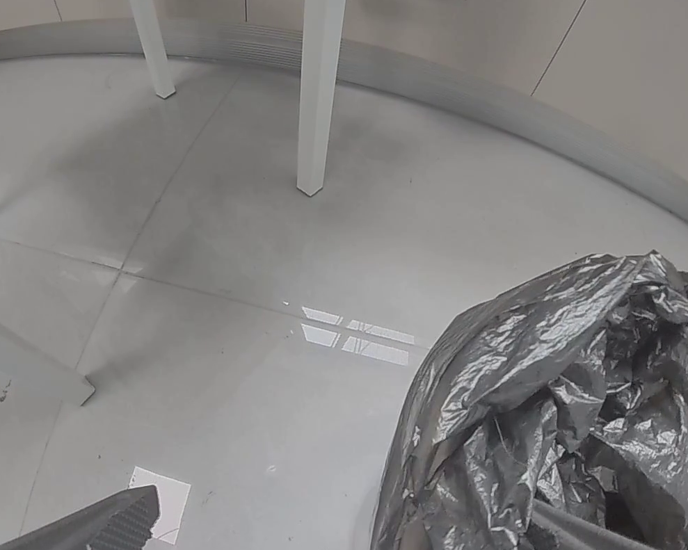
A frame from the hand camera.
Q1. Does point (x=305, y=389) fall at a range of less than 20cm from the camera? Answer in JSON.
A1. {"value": false}

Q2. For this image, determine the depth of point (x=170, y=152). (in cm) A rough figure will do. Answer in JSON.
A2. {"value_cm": 48}

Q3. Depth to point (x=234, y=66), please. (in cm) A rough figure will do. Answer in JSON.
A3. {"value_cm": 61}

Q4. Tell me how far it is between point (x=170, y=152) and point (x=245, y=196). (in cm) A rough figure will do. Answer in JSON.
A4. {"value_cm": 15}

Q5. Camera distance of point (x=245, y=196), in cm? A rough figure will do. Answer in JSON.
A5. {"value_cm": 46}

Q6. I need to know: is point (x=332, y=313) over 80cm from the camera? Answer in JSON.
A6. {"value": false}

